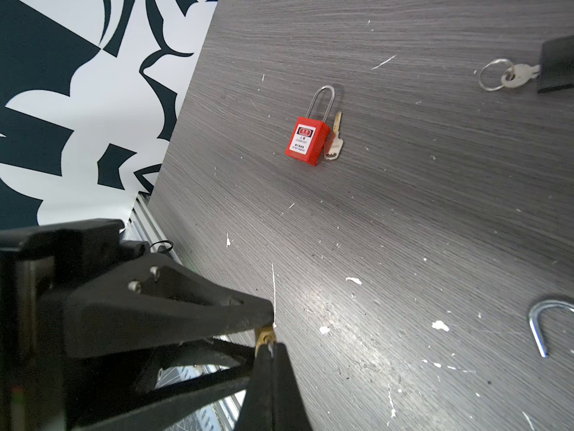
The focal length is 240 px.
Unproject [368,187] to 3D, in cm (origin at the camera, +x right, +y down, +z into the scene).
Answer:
(8.3, -2.7, 25.3)

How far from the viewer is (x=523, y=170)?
0.187 metres

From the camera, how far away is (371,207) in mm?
249

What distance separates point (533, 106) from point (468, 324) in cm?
15.7

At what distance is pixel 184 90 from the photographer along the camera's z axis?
1.954ft

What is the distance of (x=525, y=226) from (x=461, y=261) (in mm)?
44

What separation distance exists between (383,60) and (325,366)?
1.007 ft

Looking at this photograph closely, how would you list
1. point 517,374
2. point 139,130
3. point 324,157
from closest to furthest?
point 517,374 < point 324,157 < point 139,130

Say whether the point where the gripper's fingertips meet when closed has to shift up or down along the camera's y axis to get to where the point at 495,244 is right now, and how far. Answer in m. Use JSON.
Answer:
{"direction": "up", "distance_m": 0.031}

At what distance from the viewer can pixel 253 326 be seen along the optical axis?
0.110 m

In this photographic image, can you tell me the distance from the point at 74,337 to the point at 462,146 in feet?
0.892

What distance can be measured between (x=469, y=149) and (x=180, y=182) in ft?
1.552

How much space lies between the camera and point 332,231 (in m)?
0.271

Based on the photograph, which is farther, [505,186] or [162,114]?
[162,114]

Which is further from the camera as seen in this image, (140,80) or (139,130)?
(139,130)

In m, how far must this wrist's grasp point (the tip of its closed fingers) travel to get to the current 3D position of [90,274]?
0.084

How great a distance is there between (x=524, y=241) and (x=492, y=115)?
94 millimetres

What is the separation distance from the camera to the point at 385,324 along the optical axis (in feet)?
0.739

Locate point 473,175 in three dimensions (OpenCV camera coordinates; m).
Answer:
(0.149, -0.030, 0.204)

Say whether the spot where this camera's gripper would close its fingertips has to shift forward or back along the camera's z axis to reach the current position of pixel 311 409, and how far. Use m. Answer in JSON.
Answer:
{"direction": "back", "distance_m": 0.032}

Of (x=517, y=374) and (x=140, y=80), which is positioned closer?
(x=517, y=374)

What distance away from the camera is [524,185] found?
0.185 metres

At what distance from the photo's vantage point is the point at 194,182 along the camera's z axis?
1.514 ft

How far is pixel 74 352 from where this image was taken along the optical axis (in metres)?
0.078

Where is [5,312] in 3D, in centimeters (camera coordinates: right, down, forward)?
(-10.0, 3.2, 7.8)

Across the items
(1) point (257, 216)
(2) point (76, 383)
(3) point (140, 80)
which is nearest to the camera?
(2) point (76, 383)

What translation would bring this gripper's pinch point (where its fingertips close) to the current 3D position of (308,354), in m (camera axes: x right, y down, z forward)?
(0.030, 0.092, 0.172)
